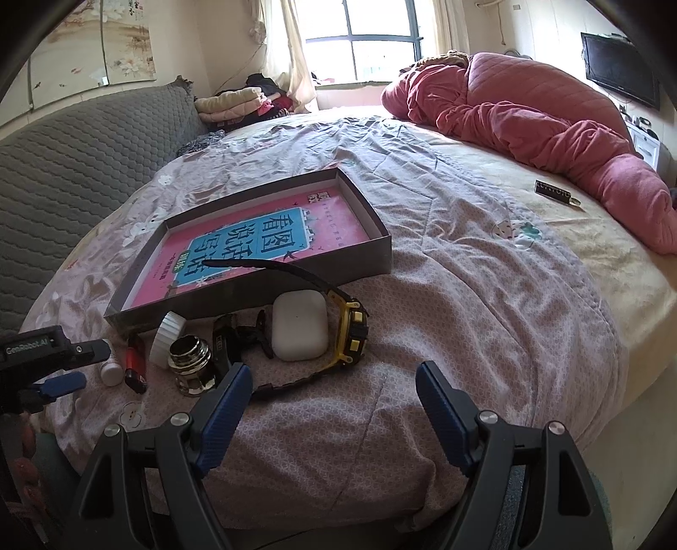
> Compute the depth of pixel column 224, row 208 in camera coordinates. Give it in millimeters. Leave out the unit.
370
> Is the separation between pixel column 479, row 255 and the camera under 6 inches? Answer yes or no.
No
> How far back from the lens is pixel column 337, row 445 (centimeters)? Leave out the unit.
13.4
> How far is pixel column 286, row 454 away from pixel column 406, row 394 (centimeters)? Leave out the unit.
8.1
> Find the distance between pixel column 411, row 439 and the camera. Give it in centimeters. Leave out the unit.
12.6
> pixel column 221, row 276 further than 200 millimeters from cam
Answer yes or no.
Yes
